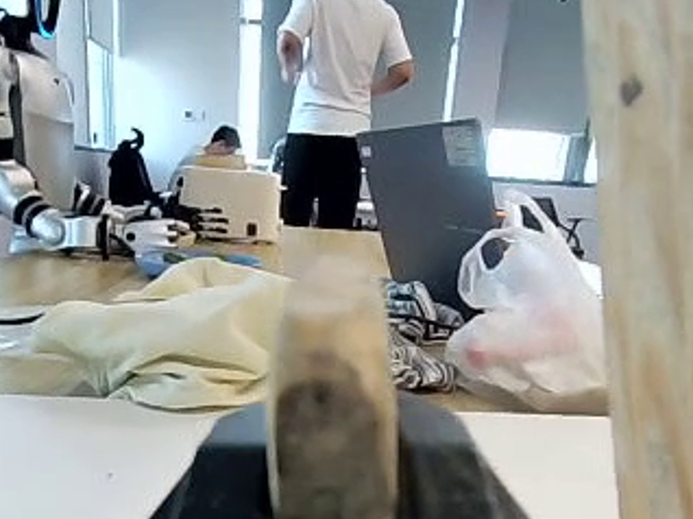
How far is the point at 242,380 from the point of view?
1.283ft

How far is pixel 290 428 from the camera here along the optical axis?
2.37 inches

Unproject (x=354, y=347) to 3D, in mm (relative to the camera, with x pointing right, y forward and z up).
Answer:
(1, 61, -8)

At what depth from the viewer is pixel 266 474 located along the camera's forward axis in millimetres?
67

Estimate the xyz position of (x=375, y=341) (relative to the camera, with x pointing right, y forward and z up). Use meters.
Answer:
(0.003, 0.062, -0.008)

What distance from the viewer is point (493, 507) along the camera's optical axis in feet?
0.204

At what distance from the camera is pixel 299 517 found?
61mm

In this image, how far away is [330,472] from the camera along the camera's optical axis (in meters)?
0.060

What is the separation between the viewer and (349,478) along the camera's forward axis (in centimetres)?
6.1

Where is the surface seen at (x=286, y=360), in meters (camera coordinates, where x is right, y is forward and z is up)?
(-0.006, 0.061, -0.010)

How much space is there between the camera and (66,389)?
0.407 metres

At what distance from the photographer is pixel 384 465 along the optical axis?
2.42 inches
